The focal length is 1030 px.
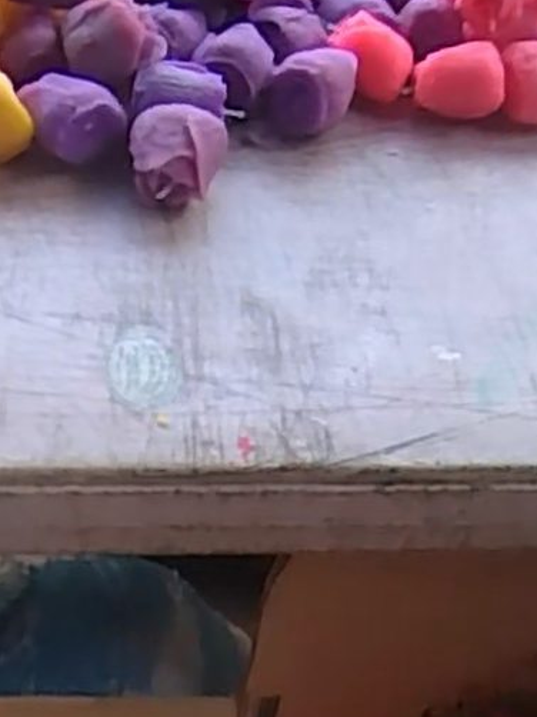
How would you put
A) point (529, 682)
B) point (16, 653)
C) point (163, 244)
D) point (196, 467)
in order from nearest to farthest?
1. point (196, 467)
2. point (163, 244)
3. point (16, 653)
4. point (529, 682)

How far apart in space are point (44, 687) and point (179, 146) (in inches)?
9.59

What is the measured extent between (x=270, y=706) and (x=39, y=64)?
0.327 metres

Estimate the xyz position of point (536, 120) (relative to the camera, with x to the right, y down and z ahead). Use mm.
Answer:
(129, -115, 507)

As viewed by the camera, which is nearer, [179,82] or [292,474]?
[292,474]

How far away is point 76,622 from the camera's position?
47.8 centimetres

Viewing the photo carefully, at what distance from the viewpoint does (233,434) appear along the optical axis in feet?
1.163

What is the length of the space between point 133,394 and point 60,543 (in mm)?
58

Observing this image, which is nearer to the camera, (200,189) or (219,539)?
(219,539)

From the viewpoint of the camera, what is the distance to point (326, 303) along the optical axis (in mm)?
406

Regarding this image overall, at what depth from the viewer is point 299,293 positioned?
406 millimetres

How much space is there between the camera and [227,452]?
35.0 cm

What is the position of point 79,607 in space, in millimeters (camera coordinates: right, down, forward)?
(-91, 120, 486)

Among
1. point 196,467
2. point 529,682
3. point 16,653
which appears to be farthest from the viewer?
point 529,682

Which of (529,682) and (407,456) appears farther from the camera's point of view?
(529,682)

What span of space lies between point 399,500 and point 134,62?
0.737 ft

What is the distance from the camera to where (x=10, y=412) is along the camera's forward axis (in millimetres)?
350

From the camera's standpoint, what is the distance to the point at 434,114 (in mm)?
502

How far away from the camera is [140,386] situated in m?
0.364

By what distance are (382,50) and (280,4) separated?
0.181ft

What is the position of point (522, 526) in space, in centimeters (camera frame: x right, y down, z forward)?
(9.1, 6.1, 37.6)

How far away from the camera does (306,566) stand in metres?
0.411

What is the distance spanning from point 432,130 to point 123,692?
0.988 ft
